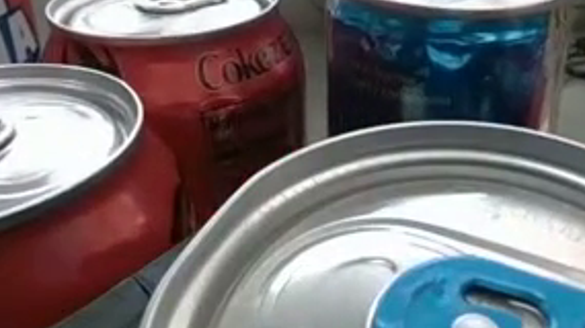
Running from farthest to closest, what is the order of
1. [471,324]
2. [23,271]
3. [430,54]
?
[430,54] > [23,271] > [471,324]

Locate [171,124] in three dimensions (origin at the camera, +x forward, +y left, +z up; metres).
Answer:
(0.142, 0.025, 0.009)

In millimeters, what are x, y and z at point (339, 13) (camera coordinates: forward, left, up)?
(133, -10, 31)

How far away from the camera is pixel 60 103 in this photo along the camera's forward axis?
4.50 inches

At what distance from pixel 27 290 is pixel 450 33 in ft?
0.260

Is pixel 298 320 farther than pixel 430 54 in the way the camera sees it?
No

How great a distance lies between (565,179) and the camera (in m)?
0.067

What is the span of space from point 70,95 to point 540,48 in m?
0.086

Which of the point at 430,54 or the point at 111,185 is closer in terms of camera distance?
the point at 111,185

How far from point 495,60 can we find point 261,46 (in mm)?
54

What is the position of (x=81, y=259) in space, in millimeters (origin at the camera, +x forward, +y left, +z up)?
(91, 27, -12)

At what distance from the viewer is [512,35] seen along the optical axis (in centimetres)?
11.9

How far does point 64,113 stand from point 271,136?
5.5cm

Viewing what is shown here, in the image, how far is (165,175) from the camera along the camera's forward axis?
0.108m

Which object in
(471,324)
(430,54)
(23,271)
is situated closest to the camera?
(471,324)

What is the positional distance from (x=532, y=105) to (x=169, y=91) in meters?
0.074

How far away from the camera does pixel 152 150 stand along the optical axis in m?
0.110

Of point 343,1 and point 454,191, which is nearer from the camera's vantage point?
point 454,191

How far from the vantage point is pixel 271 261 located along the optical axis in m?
0.060

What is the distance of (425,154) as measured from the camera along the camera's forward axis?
6.9cm

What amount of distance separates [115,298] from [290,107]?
9.1cm

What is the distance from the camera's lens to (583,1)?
282.1cm

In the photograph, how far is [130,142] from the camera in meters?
0.102
